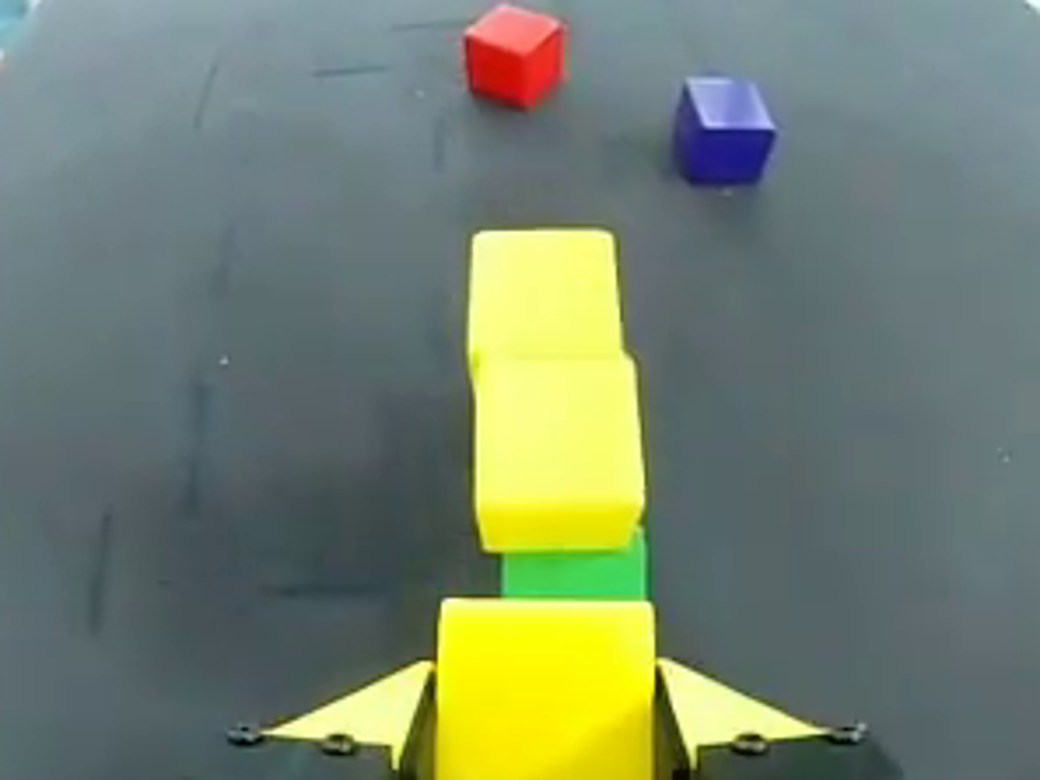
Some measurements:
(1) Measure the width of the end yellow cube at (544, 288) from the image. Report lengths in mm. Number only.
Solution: 30
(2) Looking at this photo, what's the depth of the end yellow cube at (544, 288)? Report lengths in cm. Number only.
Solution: 14.8
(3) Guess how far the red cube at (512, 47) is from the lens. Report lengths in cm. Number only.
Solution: 27.6
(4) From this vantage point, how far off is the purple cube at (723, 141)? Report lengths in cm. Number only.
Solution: 26.2
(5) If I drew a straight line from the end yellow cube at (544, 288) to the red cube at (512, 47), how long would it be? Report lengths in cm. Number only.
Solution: 17.5
